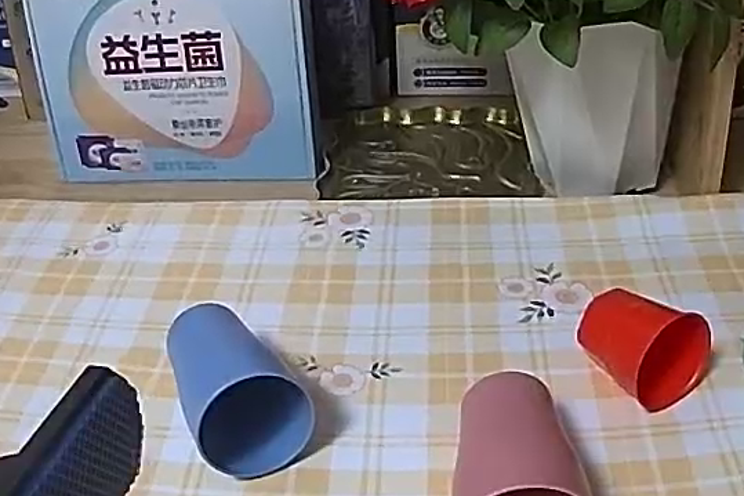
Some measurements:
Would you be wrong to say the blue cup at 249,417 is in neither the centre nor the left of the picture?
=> yes
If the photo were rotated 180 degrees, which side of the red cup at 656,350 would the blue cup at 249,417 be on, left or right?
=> right
